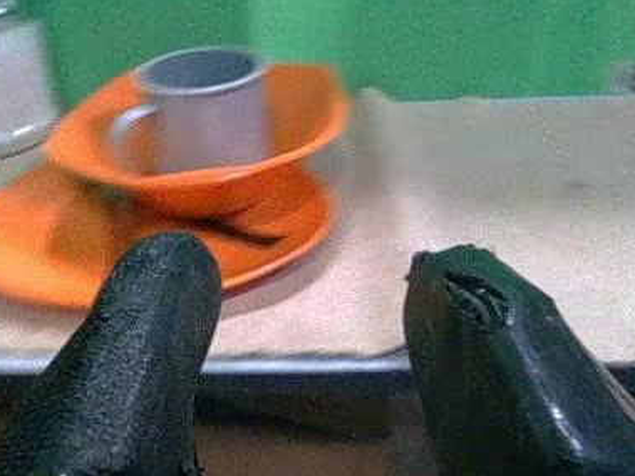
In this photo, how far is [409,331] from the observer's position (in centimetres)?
10.2

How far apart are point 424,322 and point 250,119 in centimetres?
33.4

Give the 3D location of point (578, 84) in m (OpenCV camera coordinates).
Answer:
(0.224, -0.132, 0.603)

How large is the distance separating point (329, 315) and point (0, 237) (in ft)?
0.684

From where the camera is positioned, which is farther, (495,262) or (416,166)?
(416,166)

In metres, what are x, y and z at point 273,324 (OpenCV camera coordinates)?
(-0.023, 0.044, 0.344)

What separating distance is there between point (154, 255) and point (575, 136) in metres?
0.510

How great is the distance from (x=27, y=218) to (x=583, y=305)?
0.329m

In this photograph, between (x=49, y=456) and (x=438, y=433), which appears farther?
(x=438, y=433)

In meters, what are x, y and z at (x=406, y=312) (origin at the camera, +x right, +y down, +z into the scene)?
(0.013, 0.011, 0.104)

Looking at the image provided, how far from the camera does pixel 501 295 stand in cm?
7.9

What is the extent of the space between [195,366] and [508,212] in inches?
15.16

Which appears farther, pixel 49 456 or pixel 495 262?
pixel 495 262

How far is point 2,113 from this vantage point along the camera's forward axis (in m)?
0.505

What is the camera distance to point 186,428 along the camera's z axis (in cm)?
7.9

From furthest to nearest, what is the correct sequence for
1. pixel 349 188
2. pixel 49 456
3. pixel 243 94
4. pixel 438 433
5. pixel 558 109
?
pixel 558 109 → pixel 349 188 → pixel 243 94 → pixel 438 433 → pixel 49 456

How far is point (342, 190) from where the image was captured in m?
0.462

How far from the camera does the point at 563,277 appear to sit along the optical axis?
0.384 m

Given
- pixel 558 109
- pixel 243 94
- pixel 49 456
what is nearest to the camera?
pixel 49 456

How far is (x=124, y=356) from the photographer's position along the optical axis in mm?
66

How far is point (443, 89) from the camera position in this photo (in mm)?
601

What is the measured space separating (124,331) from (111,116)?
43.1 centimetres

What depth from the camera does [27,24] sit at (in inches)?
20.09
